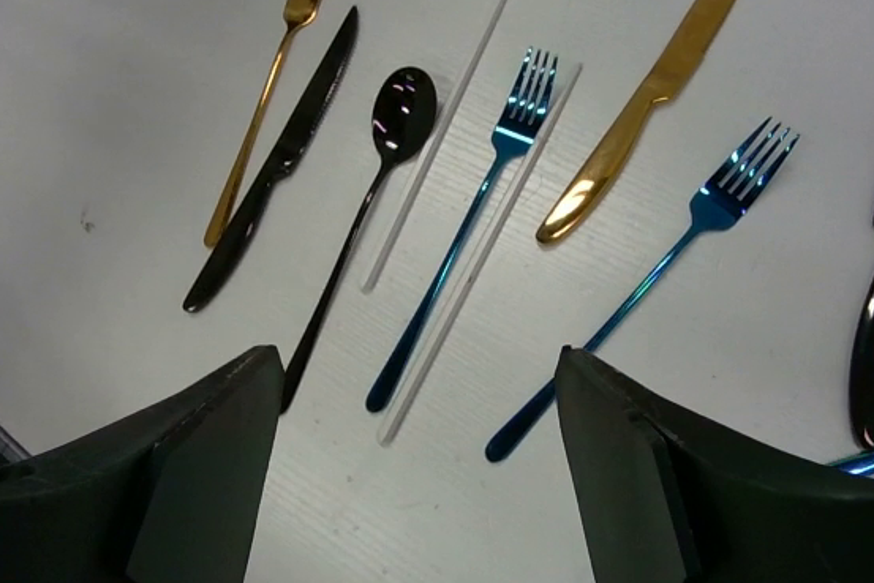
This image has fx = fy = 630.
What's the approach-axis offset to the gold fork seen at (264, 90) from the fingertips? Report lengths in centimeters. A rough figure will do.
26 cm.

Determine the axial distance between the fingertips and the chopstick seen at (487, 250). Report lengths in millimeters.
146 mm.

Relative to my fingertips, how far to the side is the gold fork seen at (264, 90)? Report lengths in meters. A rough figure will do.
Left: 0.10 m.

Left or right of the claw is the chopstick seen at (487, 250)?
Right.

